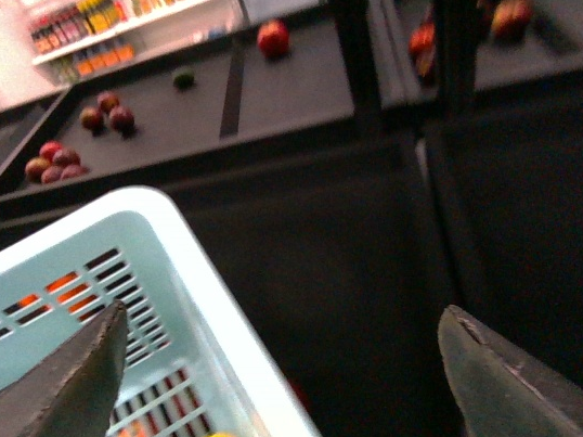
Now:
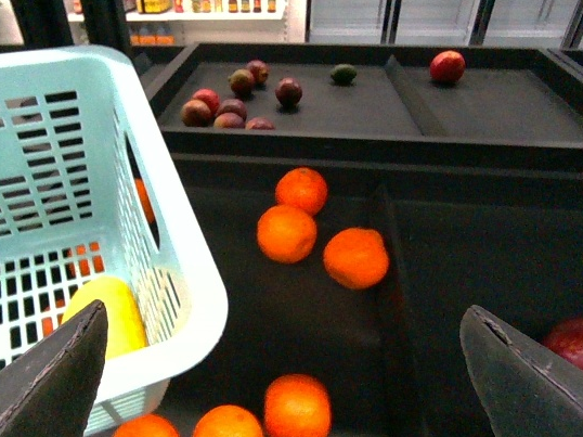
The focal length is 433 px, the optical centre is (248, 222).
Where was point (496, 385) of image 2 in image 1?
on the gripper
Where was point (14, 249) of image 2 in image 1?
hidden
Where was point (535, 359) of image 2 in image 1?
on the gripper
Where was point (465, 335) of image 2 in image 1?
on the gripper
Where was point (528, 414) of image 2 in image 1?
on the gripper
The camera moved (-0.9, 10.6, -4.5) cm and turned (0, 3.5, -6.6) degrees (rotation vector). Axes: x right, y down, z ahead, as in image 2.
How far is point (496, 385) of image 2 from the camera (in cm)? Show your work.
Same point in image 1: it moves with the camera, so can't triangulate
Depth by eye ≈ 8.8 cm
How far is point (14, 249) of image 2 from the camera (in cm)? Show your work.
Same point in image 1: hidden, so can't triangulate
Depth by eye ≈ 43.1 cm
